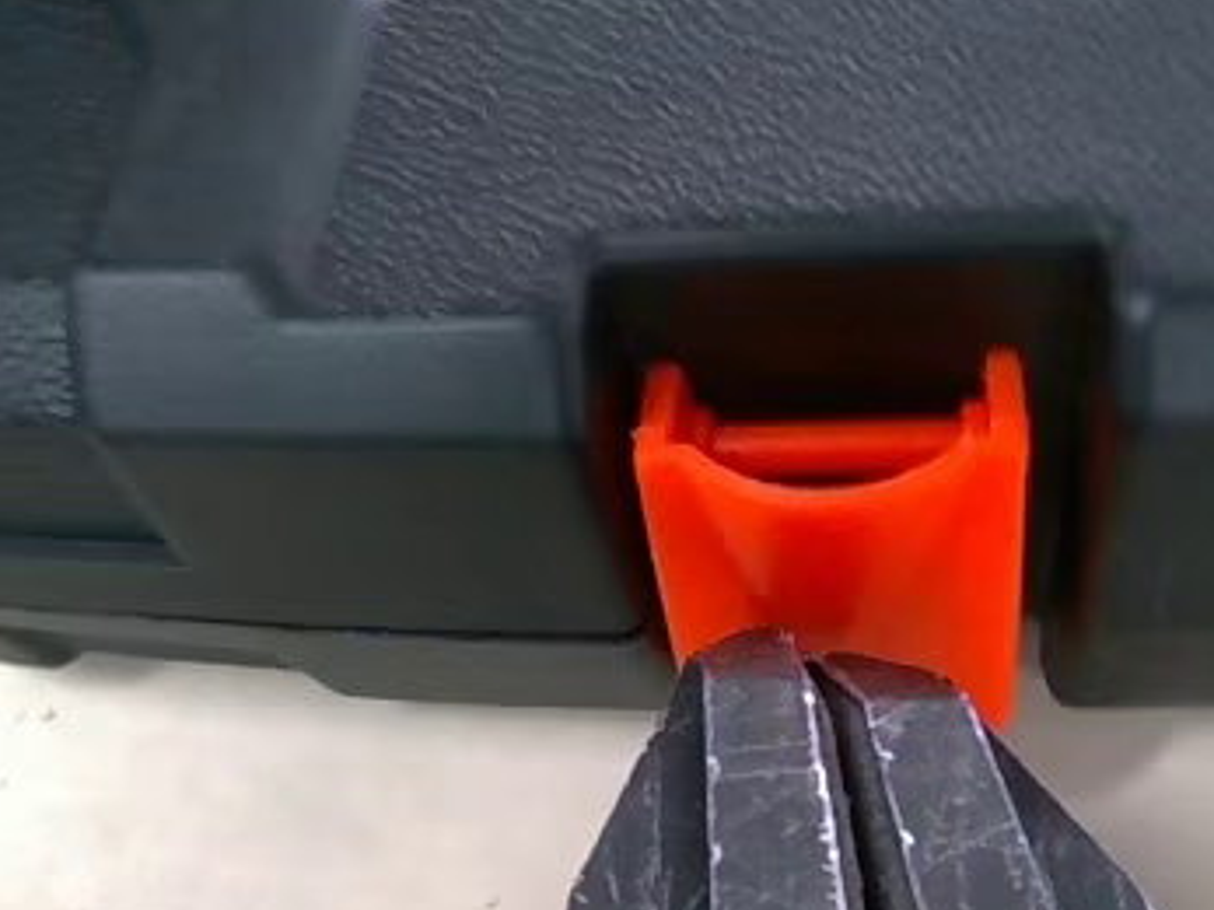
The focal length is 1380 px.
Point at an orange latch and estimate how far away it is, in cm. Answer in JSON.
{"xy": [830, 530], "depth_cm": 8.8}
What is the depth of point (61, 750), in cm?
14.9
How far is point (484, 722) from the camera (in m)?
0.143
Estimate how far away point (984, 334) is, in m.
0.094
